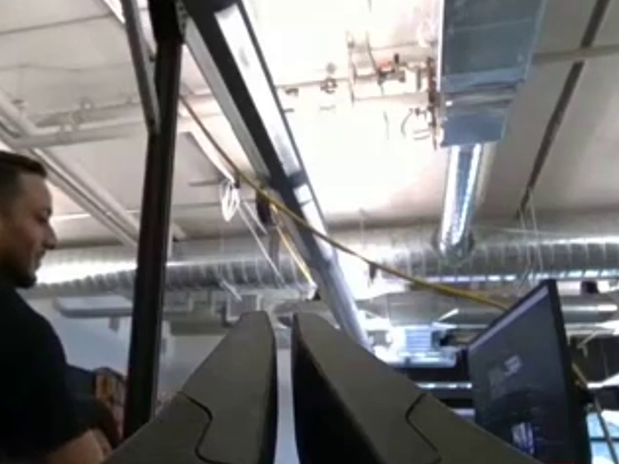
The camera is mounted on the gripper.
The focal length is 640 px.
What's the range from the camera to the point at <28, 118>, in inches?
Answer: 133.0 in
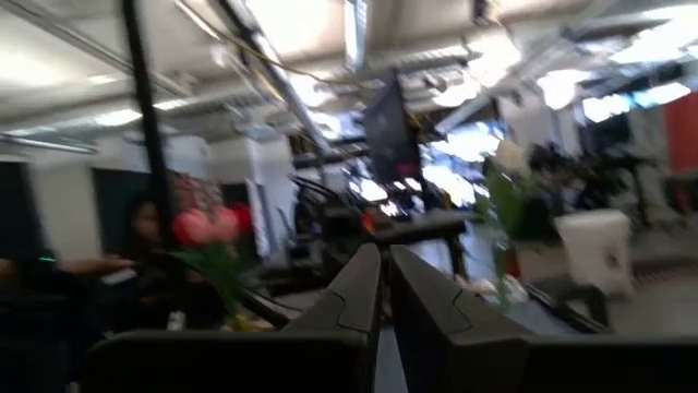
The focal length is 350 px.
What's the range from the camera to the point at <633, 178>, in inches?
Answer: 168.8 in
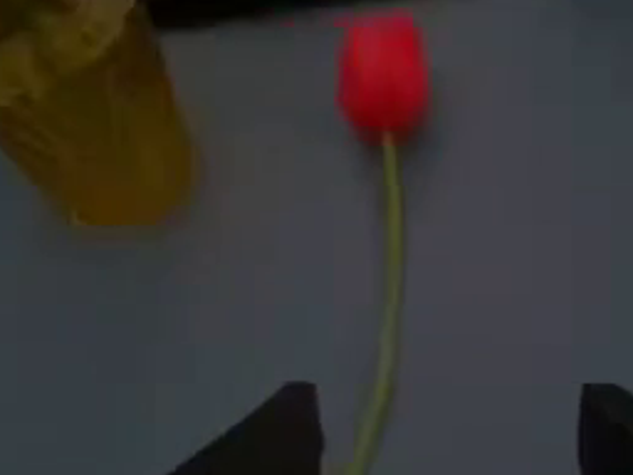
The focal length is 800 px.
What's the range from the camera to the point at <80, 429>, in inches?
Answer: 9.9 in
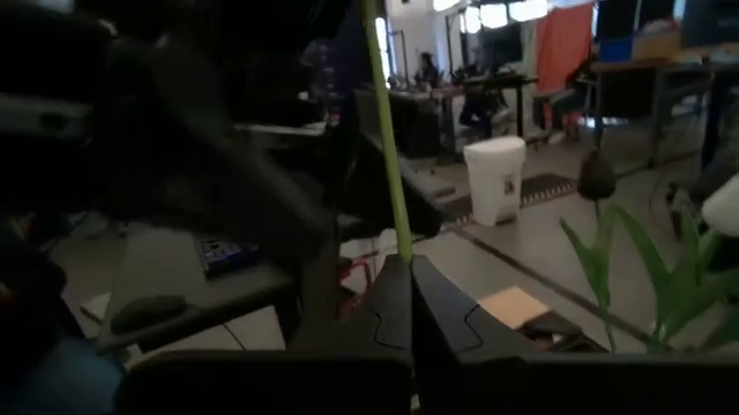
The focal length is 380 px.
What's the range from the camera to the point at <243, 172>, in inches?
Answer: 3.9 in
